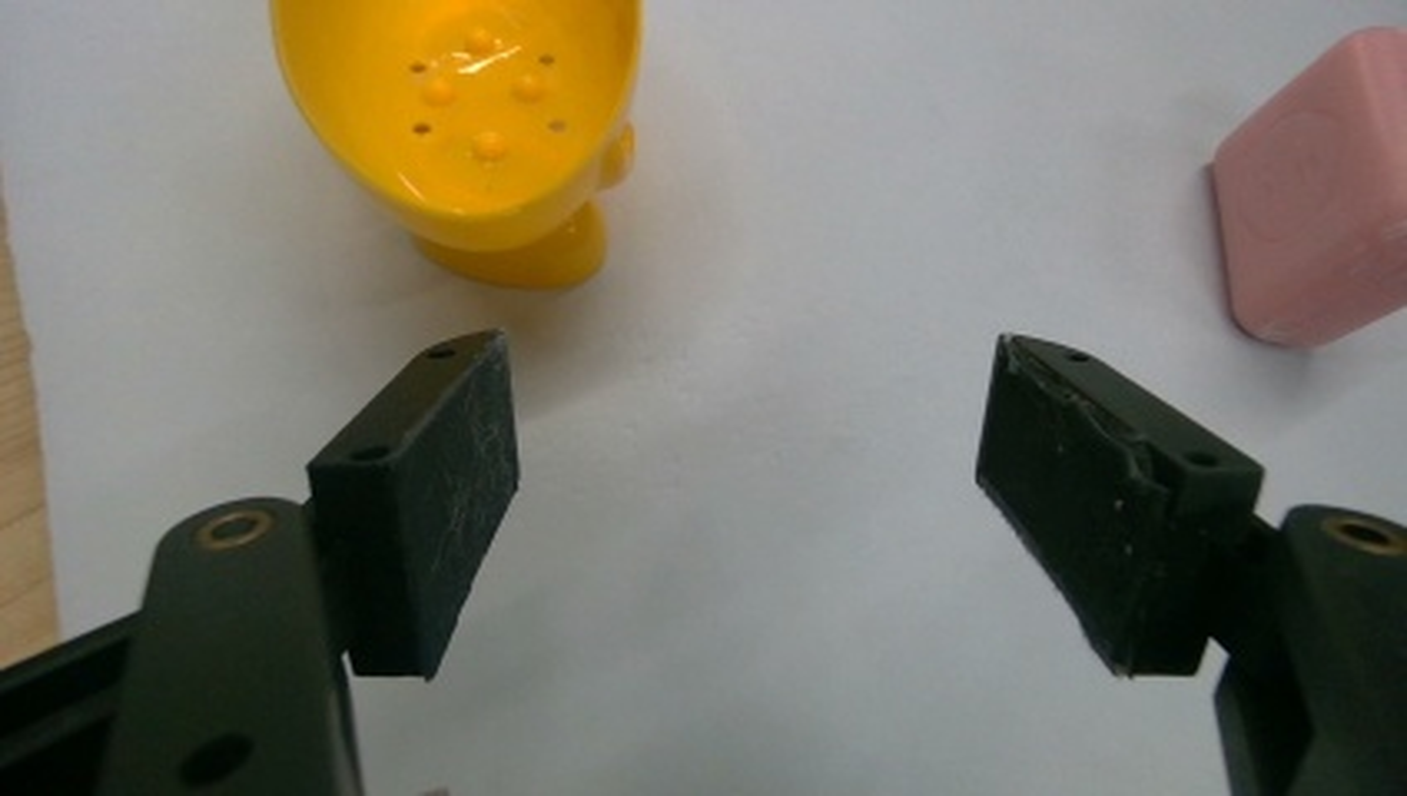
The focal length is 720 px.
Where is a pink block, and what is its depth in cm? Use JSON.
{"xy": [1312, 160], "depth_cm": 19.0}
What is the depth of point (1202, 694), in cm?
15.9
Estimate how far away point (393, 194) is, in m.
0.13
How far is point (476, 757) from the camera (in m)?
0.13
